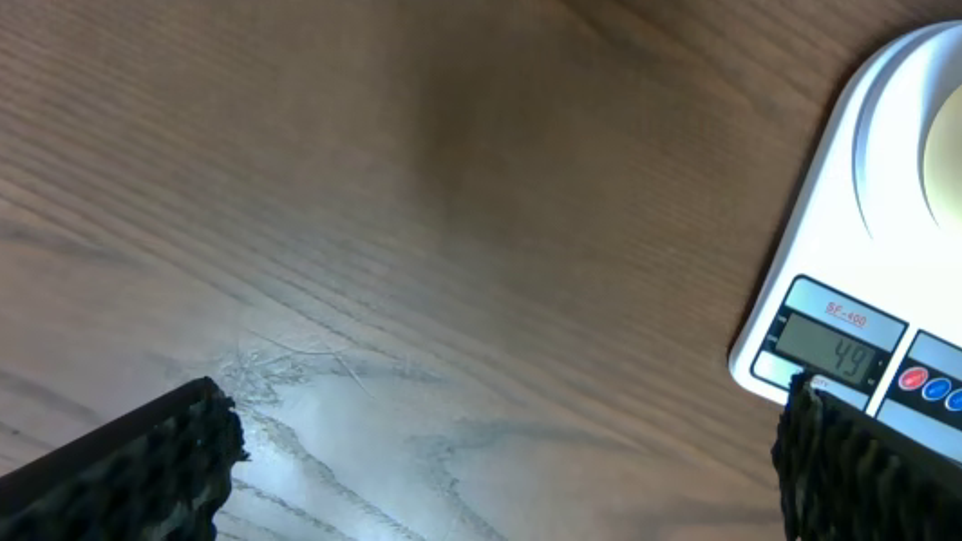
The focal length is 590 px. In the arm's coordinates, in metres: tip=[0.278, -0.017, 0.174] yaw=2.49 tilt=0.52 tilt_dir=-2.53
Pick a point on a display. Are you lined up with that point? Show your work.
Display: at (811, 342)
Spot straight below the gripper: (442, 304)
Offset right in the picture ≈ 0.176 m
Offset up in the picture ≈ -0.018 m
Picture right, in the arm's axes = (cos(yaw), sin(yaw)) = (cos(2.49), sin(2.49)) = (-0.795, 0.606)
Picture up, in the arm's axes = (-sin(yaw), cos(yaw)) = (-0.606, -0.795)
Move = offset right × picture right + offset up × picture up = 0.176 × (-0.795, 0.606) + (-0.018) × (-0.606, -0.795) = (-0.129, 0.121) m
New position = tip + move = (0.278, -0.017) + (-0.129, 0.121) = (0.149, 0.104) m
Distance to move = √((-0.129)² + 0.121²) = 0.177 m
Lined up (within 0.02 m)? 0.177 ≥ 0.02, so no
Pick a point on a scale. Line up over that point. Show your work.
Scale: at (892, 308)
Spot straight below the gripper: (442, 304)
Offset right in the picture ≈ 0.217 m
Offset up in the picture ≈ -0.001 m
Picture right, in the arm's axes = (cos(yaw), sin(yaw)) = (cos(2.49), sin(2.49)) = (-0.795, 0.606)
Picture up, in the arm's axes = (-sin(yaw), cos(yaw)) = (-0.606, -0.795)
Move = offset right × picture right + offset up × picture up = 0.217 × (-0.795, 0.606) + (-0.001) × (-0.606, -0.795) = (-0.172, 0.132) m
New position = tip + move = (0.278, -0.017) + (-0.172, 0.132) = (0.106, 0.115) m
Distance to move = √((-0.172)² + 0.132²) = 0.217 m
Lined up to begin with (within 0.02 m)? 0.217 ≥ 0.02, so no
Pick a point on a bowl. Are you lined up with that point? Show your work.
Bowl: at (961, 140)
Spot straight below the gripper: (442, 304)
Offset right in the picture ≈ 0.210 m
Offset up in the picture ≈ 0.074 m
Picture right, in the arm's axes = (cos(yaw), sin(yaw)) = (cos(2.49), sin(2.49)) = (-0.795, 0.606)
Picture up, in the arm's axes = (-sin(yaw), cos(yaw)) = (-0.606, -0.795)
Move = offset right × picture right + offset up × picture up = 0.210 × (-0.795, 0.606) + 0.074 × (-0.606, -0.795) = (-0.212, 0.068) m
New position = tip + move = (0.278, -0.017) + (-0.212, 0.068) = (0.066, 0.051) m
Distance to move = √((-0.212)² + 0.068²) = 0.223 m
Lined up (within 0.02 m)? 0.223 ≥ 0.02, so no
